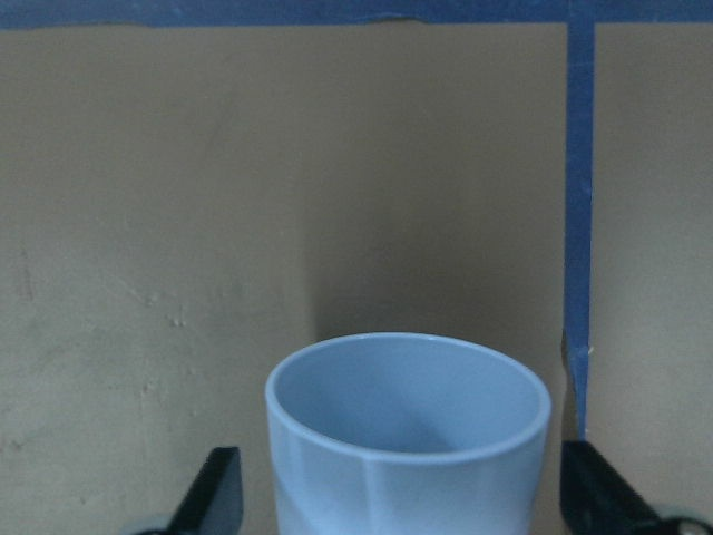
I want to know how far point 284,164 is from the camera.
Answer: 17.6 cm.
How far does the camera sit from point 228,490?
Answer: 13.3 cm.
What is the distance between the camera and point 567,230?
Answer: 18.8 cm.
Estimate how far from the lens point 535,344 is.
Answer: 19.3 cm.
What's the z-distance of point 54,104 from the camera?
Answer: 16.7 cm.
